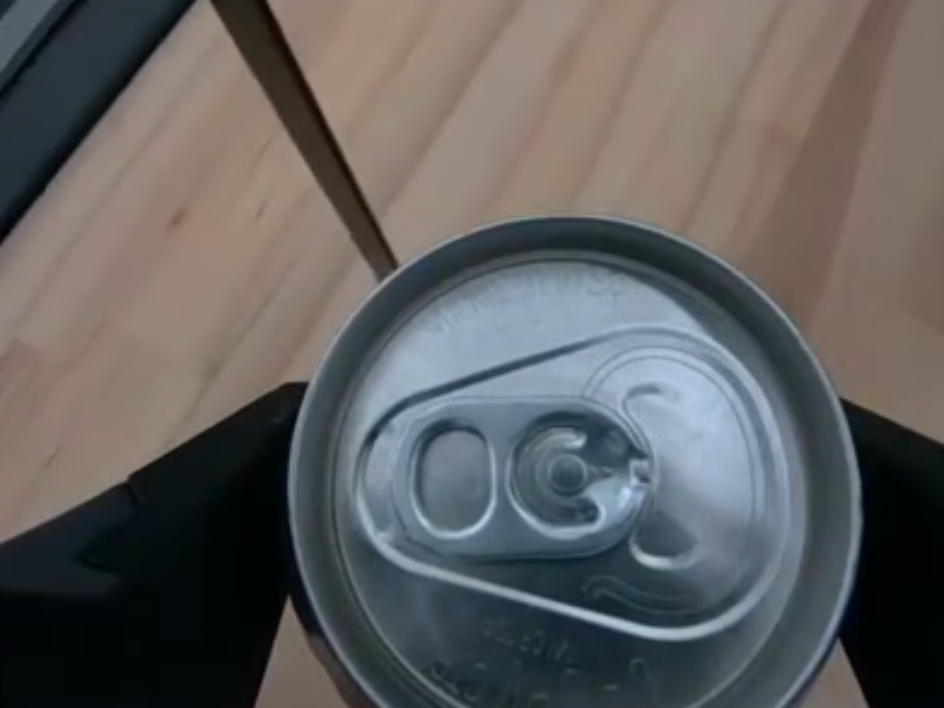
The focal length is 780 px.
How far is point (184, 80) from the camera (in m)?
0.298
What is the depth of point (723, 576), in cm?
7.5
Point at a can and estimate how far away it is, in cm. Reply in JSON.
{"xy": [575, 511], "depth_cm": 7.7}
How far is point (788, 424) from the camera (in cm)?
8.3
